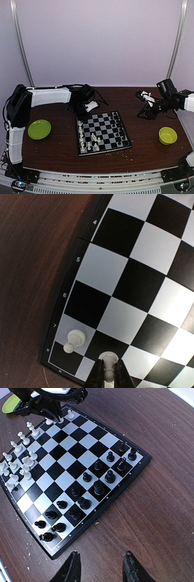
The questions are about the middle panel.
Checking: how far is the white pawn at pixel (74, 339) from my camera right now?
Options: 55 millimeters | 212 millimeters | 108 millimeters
108 millimeters
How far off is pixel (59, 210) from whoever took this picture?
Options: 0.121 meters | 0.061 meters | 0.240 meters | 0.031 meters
0.121 meters
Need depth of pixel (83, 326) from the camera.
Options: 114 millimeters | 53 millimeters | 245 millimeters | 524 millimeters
114 millimeters
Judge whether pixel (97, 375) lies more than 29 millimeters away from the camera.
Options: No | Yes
Yes
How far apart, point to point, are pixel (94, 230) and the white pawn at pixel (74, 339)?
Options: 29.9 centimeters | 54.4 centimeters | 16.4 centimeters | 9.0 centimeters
9.0 centimeters
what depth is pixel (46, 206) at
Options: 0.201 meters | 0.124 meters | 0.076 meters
0.124 meters
